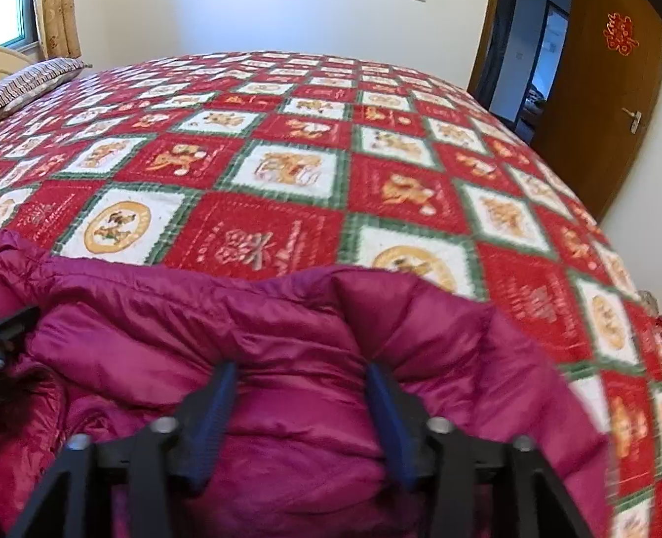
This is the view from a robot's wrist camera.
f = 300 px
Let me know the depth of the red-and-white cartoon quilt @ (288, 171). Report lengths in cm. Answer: 22.6
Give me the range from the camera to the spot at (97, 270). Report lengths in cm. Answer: 11.4
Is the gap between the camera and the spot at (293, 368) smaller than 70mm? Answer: no
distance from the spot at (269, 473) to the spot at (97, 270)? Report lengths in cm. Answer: 12.0
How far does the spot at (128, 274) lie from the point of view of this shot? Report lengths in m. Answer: 0.116
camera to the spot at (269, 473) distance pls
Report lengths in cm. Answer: 7.7
